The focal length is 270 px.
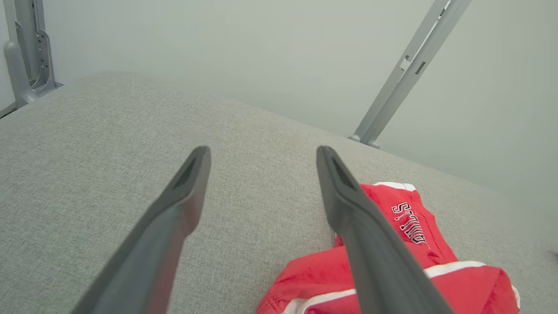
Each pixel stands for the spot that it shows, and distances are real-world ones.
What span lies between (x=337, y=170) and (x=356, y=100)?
0.736 metres

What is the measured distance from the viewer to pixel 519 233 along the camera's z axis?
17.60 inches

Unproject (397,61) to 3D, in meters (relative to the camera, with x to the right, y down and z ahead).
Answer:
(0.311, -0.252, 0.708)

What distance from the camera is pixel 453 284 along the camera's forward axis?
226 mm

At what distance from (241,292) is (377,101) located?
2.271 ft

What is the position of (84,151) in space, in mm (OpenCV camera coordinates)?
(-214, -6, 272)

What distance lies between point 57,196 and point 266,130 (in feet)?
0.925

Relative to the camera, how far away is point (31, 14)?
2.054ft

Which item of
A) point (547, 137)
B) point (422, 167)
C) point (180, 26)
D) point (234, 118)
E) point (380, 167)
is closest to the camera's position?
point (234, 118)

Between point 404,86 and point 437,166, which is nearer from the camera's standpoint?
point 404,86

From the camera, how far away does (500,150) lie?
0.849 m

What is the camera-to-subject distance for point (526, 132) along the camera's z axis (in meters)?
0.810

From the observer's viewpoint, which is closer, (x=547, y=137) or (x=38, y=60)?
(x=38, y=60)

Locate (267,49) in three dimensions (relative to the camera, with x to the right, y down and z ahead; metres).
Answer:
(-0.030, -0.292, 0.700)

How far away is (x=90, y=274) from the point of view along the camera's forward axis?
193 millimetres

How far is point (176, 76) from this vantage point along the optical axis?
0.754 m

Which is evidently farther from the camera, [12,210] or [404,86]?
[404,86]

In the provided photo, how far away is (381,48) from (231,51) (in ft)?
1.292

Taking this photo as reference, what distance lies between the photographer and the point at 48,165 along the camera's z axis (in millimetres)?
244

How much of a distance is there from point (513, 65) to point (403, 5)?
335mm

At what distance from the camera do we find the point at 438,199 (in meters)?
0.440

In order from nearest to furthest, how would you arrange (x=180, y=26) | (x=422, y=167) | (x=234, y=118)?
(x=234, y=118)
(x=422, y=167)
(x=180, y=26)

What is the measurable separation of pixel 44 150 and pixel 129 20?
1.868ft
